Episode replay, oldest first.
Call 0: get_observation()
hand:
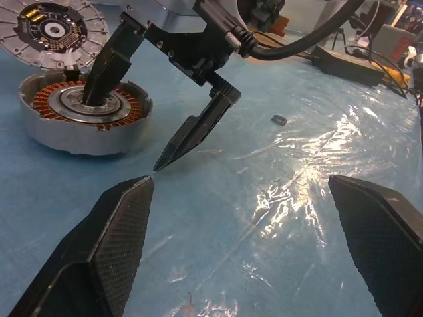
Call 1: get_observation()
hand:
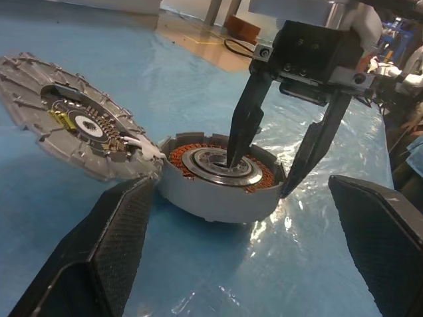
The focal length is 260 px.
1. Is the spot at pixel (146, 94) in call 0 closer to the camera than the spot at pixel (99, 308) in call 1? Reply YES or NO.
NO.
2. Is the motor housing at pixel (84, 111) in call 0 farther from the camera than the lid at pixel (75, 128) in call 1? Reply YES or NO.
YES.
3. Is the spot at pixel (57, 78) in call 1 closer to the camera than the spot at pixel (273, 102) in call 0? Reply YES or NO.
YES.
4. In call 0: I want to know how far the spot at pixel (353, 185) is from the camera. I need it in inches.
3.3 in.
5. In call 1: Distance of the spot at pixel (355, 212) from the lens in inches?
3.2 in.
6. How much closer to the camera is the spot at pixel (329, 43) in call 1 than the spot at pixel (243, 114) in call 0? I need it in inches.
8.4 in.
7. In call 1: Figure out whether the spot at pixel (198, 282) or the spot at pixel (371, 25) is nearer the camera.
The spot at pixel (371, 25).
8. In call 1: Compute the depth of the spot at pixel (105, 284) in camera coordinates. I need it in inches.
2.4 in.
